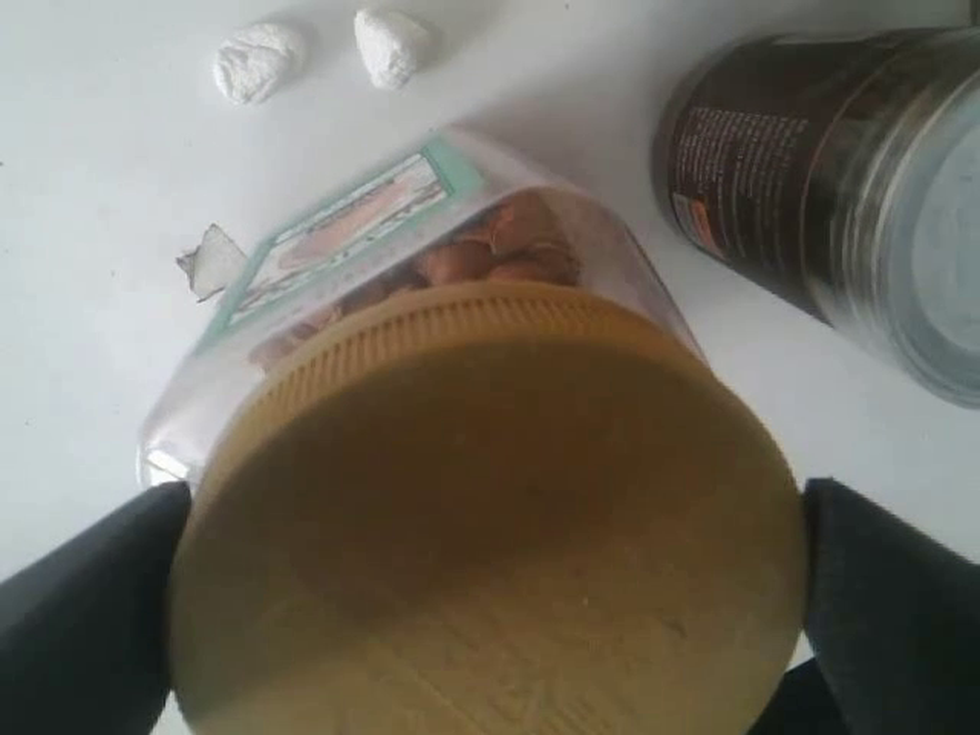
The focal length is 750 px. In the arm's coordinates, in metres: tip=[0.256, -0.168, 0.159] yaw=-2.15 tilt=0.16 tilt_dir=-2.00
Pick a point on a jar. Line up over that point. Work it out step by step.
Jar: pixel (476, 507)
Where the gripper would land: (498, 534)
Error right in the image ≈ -0.007 m
Error up in the image ≈ 0.022 m
Image right, in the arm's axes = (cos(yaw), sin(yaw)) = (cos(-2.15), sin(-2.15)) = (-0.547, -0.837)
Image up, in the arm's axes = (-sin(yaw), cos(yaw)) = (0.837, -0.547)
Move = error right × image right + error up × image up = -0.007 × (-0.547, -0.837) + 0.022 × (0.837, -0.547) = (0.022, -0.006) m
Target = tip + move = (0.256, -0.168) + (0.022, -0.006) = (0.278, -0.174) m
Length of the move = √(0.022² + (-0.006)²) = 0.023 m
Already lined up (within 0.02 m)? 0.023 ≥ 0.02, so no
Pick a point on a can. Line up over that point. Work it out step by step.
Can: pixel (827, 170)
Where the gripper would land: (498, 534)
Error right in the image ≈ 0.077 m
Error up in the image ≈ 0.050 m
Image right, in the arm's axes = (cos(yaw), sin(yaw)) = (cos(-2.15), sin(-2.15)) = (-0.547, -0.837)
Image up, in the arm's axes = (-sin(yaw), cos(yaw)) = (0.837, -0.547)
Move = error right × image right + error up × image up = 0.077 × (-0.547, -0.837) + 0.050 × (0.837, -0.547) = (0.000, -0.092) m
Target = tip + move = (0.256, -0.168) + (0.000, -0.092) = (0.256, -0.260) m
Length of the move = √(0.000² + (-0.092)²) = 0.092 m
Already lined up (within 0.02 m)? 0.092 ≥ 0.02, so no
